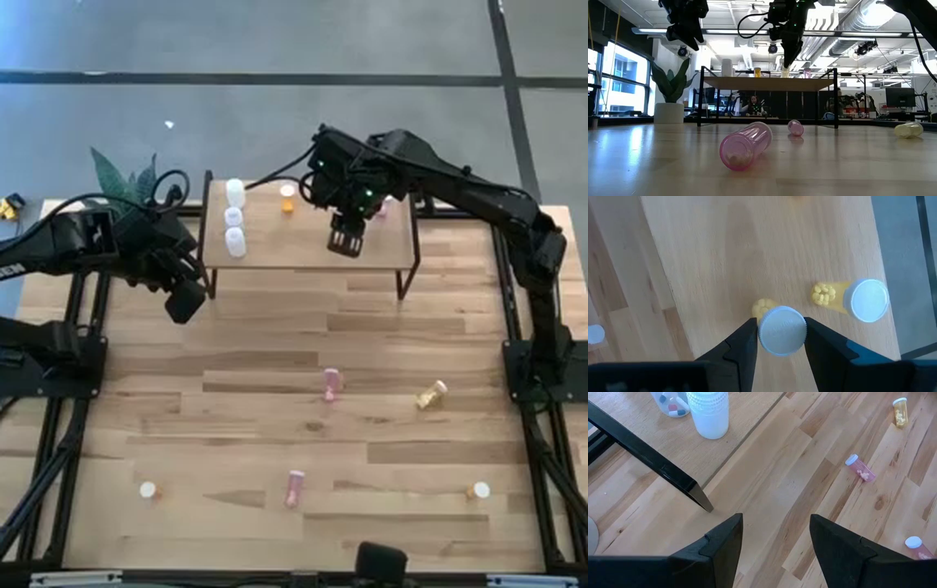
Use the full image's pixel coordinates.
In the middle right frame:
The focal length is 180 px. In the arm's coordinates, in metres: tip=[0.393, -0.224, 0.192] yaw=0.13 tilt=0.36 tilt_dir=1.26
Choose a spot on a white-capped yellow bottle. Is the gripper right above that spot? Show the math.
White-capped yellow bottle: at (780, 330)
Spot straight below the gripper: (783, 324)
Offset right in the picture: about -0.004 m
Offset up in the picture: about 0.000 m
Picture right, in the arm's axes = (cos(yaw), sin(yaw)) = (cos(0.13), sin(0.13)) = (0.992, 0.130)
Picture up, in the arm's axes = (-sin(yaw), cos(yaw)) = (-0.130, 0.992)
Move = offset right * picture right + offset up * picture up = -0.004 * (0.992, 0.130) + 0.000 * (-0.130, 0.992) = (-0.004, -0.001) m
Goal = tip + move = (0.393, -0.224) + (-0.004, -0.001) = (0.389, -0.225) m
Length of the move = sqrt((-0.004)^2 + (-0.001)^2) = 0.004 m
Lined up (within 0.02 m)? 0.004 < 0.02, so yes
